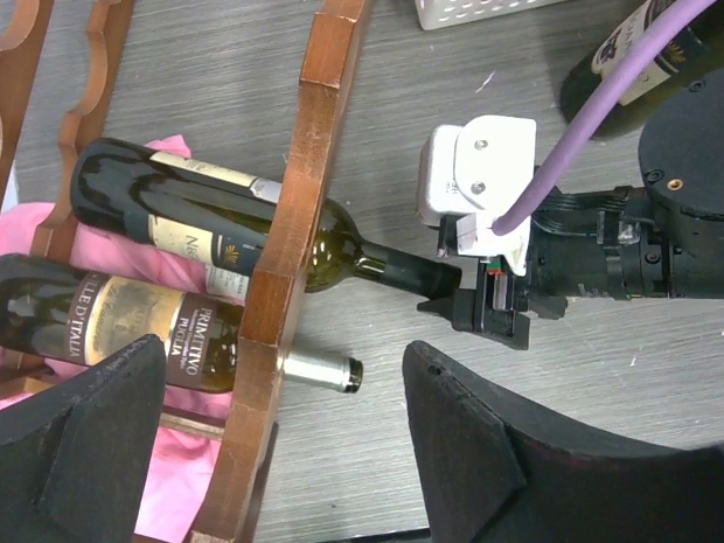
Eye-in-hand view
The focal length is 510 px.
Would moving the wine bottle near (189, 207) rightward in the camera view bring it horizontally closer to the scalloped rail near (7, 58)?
No.

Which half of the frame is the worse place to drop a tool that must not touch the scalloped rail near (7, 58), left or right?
Left.

